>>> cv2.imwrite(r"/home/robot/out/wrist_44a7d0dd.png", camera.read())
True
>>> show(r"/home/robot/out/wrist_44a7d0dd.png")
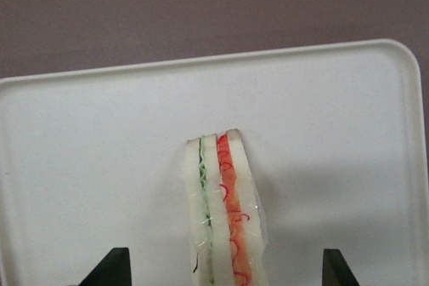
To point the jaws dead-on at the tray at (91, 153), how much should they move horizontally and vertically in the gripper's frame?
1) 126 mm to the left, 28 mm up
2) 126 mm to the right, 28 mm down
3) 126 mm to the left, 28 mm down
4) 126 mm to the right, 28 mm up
1) 126 mm to the left, 28 mm up
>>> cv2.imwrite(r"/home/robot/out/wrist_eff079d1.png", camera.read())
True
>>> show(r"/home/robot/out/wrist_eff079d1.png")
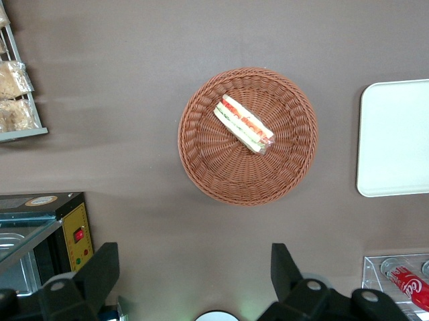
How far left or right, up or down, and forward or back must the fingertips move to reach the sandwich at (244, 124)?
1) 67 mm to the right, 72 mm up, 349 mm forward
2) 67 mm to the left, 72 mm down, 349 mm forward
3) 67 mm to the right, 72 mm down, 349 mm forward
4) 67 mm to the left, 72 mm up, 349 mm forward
1) 67 mm to the right, 72 mm up, 349 mm forward
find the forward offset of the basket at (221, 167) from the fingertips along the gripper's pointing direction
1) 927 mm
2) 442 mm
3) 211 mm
2) 442 mm
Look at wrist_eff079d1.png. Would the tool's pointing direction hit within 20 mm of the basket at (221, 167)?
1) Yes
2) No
2) No
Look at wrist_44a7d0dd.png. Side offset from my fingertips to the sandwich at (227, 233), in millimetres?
6 mm to the left.
